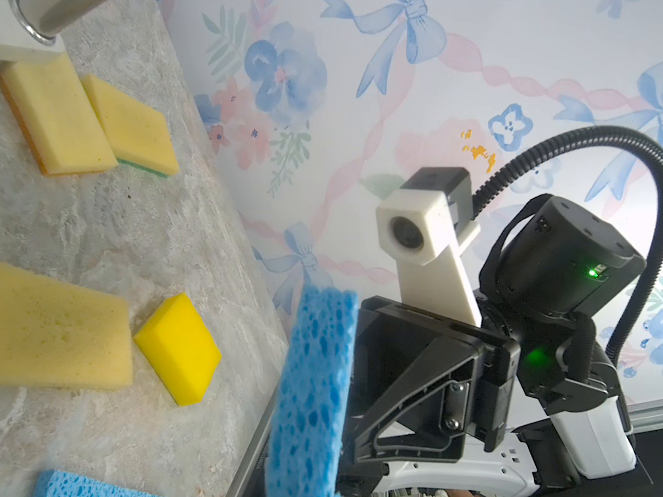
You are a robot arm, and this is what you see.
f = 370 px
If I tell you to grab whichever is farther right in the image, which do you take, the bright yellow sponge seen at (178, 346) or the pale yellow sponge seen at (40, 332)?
The bright yellow sponge.
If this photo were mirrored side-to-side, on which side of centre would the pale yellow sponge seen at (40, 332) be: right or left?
Right.
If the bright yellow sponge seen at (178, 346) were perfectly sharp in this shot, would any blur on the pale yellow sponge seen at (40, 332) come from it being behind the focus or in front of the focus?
In front of the focus.
